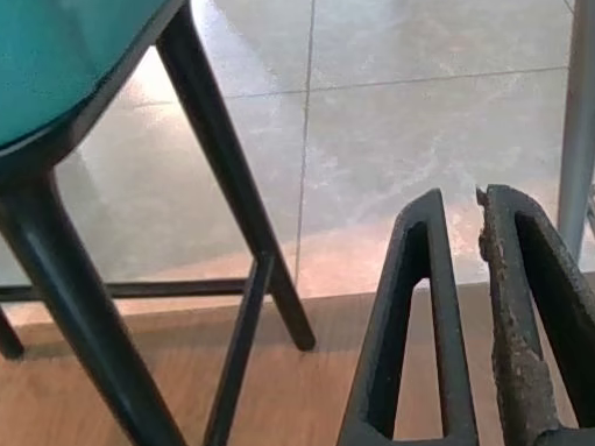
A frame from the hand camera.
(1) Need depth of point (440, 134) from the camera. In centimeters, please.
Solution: About 130.6 centimeters from the camera.
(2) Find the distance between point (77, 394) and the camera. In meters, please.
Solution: 0.970 meters from the camera.
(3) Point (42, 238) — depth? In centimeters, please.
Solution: About 45.8 centimeters from the camera.
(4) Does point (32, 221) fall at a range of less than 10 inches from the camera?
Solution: No
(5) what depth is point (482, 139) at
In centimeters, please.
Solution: Roughly 127.4 centimeters.
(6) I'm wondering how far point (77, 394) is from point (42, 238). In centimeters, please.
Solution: 56.4 centimeters
